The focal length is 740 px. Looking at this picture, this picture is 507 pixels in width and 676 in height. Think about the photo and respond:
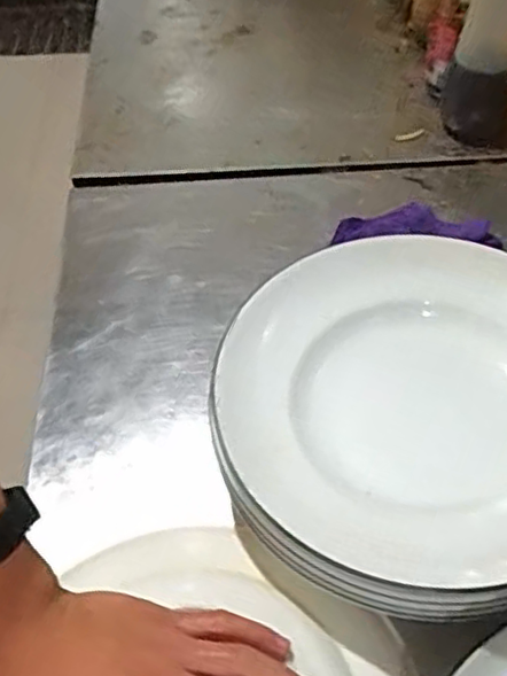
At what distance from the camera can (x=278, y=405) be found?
1.722ft

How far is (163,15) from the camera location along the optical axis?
111.5 cm

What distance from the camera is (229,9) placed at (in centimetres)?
106.3

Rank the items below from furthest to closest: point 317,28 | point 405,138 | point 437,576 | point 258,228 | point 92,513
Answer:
point 317,28 > point 405,138 > point 258,228 > point 92,513 > point 437,576

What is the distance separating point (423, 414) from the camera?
539 mm

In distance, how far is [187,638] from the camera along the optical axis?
413 mm

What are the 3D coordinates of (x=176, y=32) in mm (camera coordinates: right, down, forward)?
(-109, -436, 1083)

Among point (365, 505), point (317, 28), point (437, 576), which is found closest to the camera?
point (437, 576)

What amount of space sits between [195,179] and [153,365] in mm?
262

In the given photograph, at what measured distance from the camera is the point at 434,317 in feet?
1.893

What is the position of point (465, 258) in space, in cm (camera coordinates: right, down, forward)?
(17.2, -6.4, 58.9)

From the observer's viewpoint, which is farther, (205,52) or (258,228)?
(205,52)

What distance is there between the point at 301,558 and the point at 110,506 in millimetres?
183

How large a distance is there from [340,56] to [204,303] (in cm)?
53.7

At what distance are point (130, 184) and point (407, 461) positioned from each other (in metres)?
0.460

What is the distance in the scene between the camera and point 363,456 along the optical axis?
20.27 inches

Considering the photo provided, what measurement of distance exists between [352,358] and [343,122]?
1.448ft

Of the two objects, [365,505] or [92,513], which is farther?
[92,513]

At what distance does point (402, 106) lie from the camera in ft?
3.021

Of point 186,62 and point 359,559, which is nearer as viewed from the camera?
point 359,559

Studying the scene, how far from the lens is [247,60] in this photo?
3.220 feet

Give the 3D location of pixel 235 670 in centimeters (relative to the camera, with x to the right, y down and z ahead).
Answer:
(-1.0, 18.2, 39.9)

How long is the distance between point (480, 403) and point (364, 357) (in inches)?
3.69
